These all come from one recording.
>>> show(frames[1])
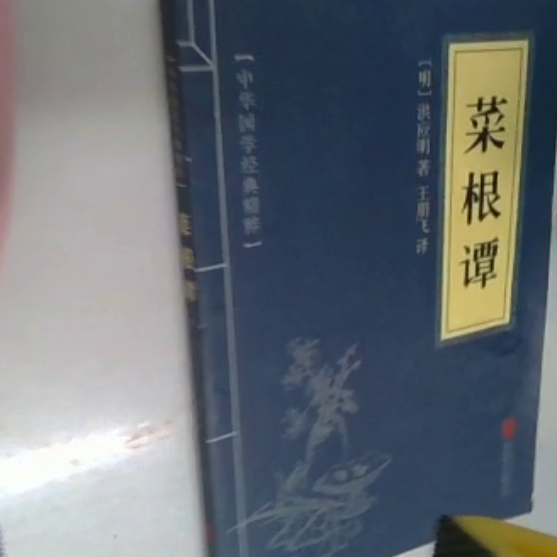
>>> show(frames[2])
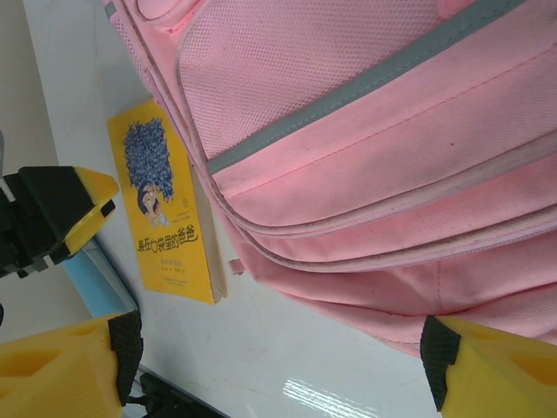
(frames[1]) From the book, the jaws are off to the left as seen in the photo.
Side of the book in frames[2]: left.
